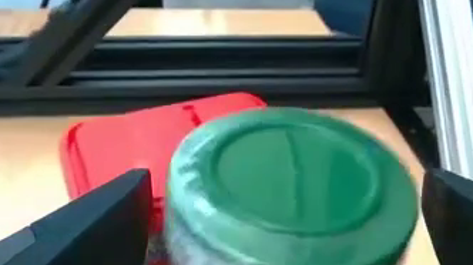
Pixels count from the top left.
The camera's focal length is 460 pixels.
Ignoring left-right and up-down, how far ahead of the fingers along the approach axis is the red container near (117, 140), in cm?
The gripper's remaining advance to be level with the red container near (117, 140) is 2.4 cm.
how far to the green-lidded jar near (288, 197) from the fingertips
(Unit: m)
The gap from the gripper tips to the green-lidded jar near (288, 197) is around 0.031 m.
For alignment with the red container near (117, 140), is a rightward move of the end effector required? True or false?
false
